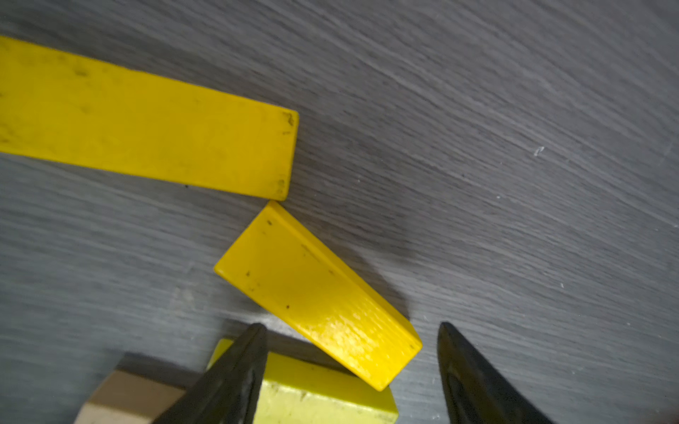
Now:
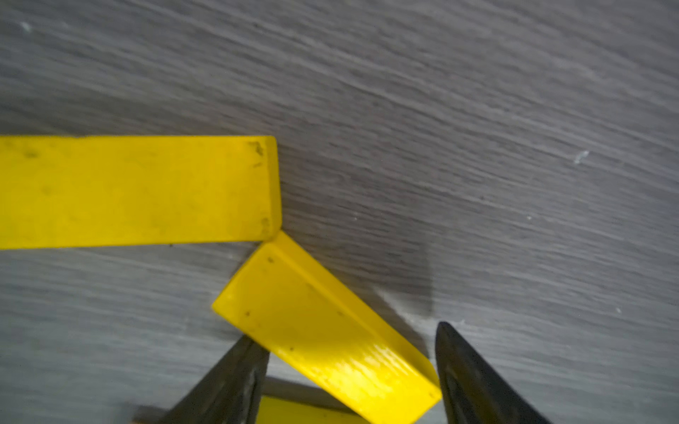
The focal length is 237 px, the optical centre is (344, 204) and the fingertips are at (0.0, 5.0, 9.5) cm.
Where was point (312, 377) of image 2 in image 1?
[305, 334]
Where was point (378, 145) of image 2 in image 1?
[383, 118]
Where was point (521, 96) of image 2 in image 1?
[497, 95]
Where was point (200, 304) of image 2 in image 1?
[206, 248]
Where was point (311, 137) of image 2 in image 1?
[329, 103]
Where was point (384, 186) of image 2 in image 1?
[385, 155]
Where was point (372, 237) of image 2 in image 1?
[371, 199]
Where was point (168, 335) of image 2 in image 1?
[168, 277]
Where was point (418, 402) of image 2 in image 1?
[401, 355]
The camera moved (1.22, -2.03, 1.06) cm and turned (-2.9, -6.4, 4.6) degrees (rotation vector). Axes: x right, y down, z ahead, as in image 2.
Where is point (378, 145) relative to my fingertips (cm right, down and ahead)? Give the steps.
Match in image 1: (383, 118)
Lens distortion: small
With the camera's turn undone = (383, 118) rotated by (2.9, 6.4, -4.6) degrees = (404, 98)
Parallax in y = 98 − 145 = -47 px
Pixels from centre = 98 − 204 = -106 px
Depth = (focal length × move down − pixels from centre × move ahead) ÷ parallax = (237 × (-2.03) − (-106) × 1.06) ÷ (-47) = (-481.11 − (-112.36)) ÷ (-47) = -368.75 ÷ (-47) = 7.8 cm
Right of the camera ≈ 1.1 cm
Down from the camera ≈ -1.8 cm
Offset = (right, down, depth) − fingertips = (1.1, -1.8, 7.8) − (0.0, 5.0, 9.5) = (1.1, -6.8, -1.7) cm
Between the fingers? no
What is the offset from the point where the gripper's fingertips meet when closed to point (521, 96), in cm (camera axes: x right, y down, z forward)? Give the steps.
Match in image 1: (497, 95)
Lens distortion: small
With the camera's turn undone = (497, 95) rotated by (2.9, 6.4, -4.6) degrees = (532, 56)
Parallax in y = 56 − 96 = -40 px
Pixels from centre = 56 − 204 = -148 px
Depth = (focal length × move down − pixels from centre × move ahead) ÷ parallax = (237 × (-2.03) − (-148) × 1.06) ÷ (-40) = (-481.11 − (-156.88)) ÷ (-40) = -324.23 ÷ (-40) = 8.1 cm
Right of the camera ≈ 6.0 cm
Down from the camera ≈ -3.4 cm
Offset = (right, down, depth) − fingertips = (6.0, -3.4, 8.1) − (0.0, 5.0, 9.5) = (6.0, -8.4, -1.4) cm
Between the fingers? no
